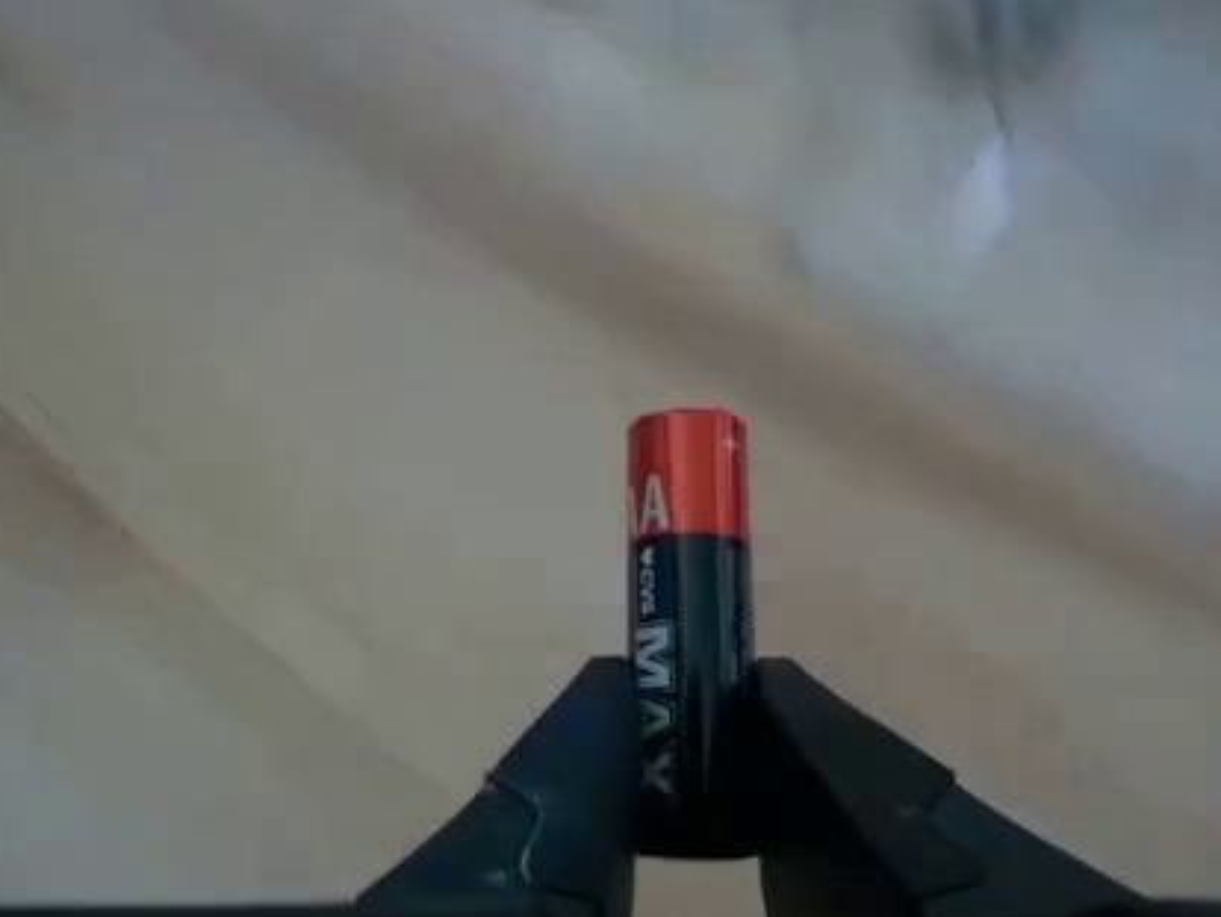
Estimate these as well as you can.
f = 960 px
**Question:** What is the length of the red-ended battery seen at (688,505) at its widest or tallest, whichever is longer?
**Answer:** It measures roughly 4.7 centimeters.

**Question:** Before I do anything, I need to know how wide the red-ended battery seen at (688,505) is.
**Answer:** Approximately 1.3 centimeters.

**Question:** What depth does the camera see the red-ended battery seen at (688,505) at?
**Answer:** I'd say 10.3 centimeters.

